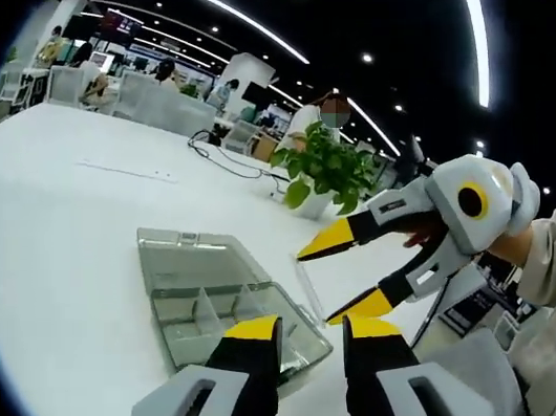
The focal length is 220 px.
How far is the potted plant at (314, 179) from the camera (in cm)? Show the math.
Actual size ≈ 26.4 cm
Endpoints: (291, 208), (344, 145)
Size in pixels = √((344 − 291)² + (208 − 145)²) = 82 px
Distance = focal length × actual size ÷ size in pixels = 220 × 26.4 ÷ 82 = 70.8 cm
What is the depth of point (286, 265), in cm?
41.7
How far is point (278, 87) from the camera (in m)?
5.204
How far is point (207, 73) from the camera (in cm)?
445.1
